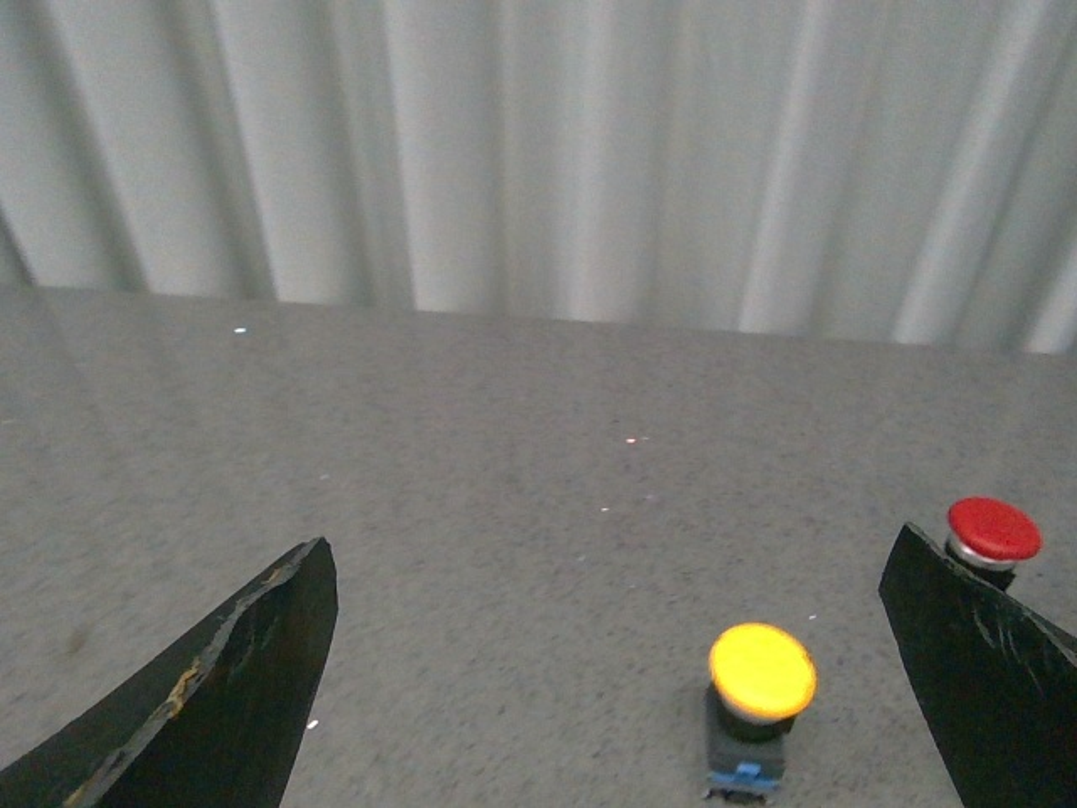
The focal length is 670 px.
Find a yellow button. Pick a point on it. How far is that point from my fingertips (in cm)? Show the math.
Where the fingertips would meet: at (606, 535), depth: about 10.2 cm
Yellow button: at (761, 669), depth: about 24.4 cm
Forward = object depth - fingertip depth = 24.4 - 10.2 = 14.2 cm
Right of the fingertips: about 7.1 cm
Down from the fingertips: about 7.5 cm
Total distance = sqrt(forward^2 + right^2 + down^2) = sqrt(14.2^2 + 7.1^2 + 7.5^2) = 17.6 cm
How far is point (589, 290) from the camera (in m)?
0.632
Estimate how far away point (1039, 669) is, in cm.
7.2
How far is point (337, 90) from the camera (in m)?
0.592
